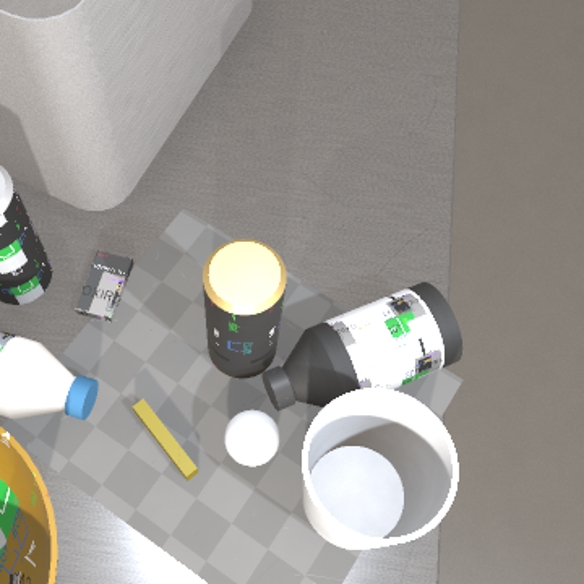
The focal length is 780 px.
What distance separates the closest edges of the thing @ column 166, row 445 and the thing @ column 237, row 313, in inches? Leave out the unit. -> 2.3
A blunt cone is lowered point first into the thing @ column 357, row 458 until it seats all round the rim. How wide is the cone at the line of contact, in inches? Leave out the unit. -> 3.4
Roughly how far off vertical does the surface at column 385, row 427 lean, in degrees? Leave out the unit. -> 5
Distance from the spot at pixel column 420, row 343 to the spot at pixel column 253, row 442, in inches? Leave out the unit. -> 5.4
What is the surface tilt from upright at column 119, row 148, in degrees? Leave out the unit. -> 0
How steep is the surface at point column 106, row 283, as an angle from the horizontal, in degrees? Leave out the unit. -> 0
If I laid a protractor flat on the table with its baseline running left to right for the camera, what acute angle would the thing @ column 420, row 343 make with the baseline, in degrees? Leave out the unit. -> 25
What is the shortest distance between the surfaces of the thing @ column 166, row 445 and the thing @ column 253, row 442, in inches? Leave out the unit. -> 1.0
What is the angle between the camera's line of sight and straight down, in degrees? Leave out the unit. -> 25
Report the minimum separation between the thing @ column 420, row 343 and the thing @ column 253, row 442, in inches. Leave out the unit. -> 0.3
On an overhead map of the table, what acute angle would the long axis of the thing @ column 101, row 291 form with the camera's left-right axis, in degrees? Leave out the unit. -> 77
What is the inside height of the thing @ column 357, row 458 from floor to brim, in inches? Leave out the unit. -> 4.0
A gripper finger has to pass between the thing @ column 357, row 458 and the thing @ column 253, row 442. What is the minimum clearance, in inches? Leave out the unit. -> 0.9
